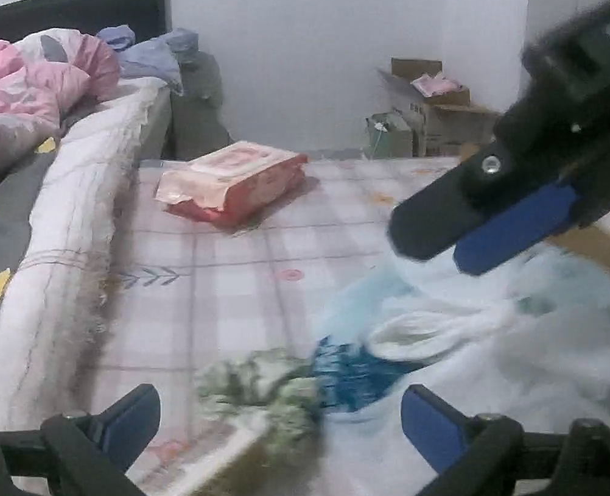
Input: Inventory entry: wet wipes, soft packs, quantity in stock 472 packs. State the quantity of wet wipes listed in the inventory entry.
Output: The inventory entry lists 472 packs of wet wipes in stock.
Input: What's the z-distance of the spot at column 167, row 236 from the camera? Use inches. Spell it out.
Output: nineteen inches
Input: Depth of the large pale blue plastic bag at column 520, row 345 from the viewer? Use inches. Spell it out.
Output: eight inches
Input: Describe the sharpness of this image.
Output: The image is somewhat soft and grainy, with fine details blurred.
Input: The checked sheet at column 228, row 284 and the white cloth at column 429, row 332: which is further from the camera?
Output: the checked sheet
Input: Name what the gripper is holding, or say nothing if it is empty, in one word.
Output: Nothing
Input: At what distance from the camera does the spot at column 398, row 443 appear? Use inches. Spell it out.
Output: nine inches
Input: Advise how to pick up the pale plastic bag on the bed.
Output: Grip it gently by its gathered white part so the thin plastic doesn't tear.
